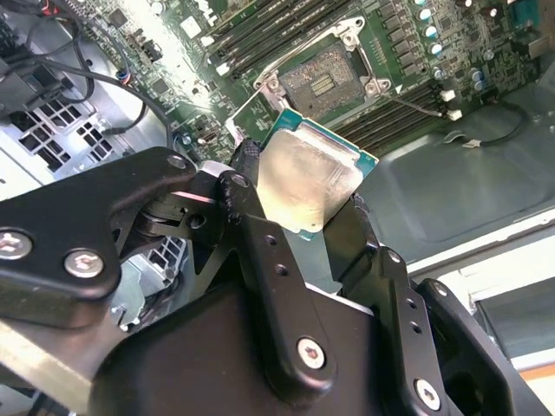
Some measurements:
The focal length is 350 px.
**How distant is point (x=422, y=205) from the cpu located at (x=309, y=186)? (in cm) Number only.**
15.3

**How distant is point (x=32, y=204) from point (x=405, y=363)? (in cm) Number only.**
8.1

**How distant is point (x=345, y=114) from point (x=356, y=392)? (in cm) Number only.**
27.4

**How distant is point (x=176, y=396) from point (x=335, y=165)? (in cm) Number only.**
10.4

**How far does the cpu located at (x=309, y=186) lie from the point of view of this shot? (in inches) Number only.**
5.7

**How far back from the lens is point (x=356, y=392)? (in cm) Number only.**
6.7

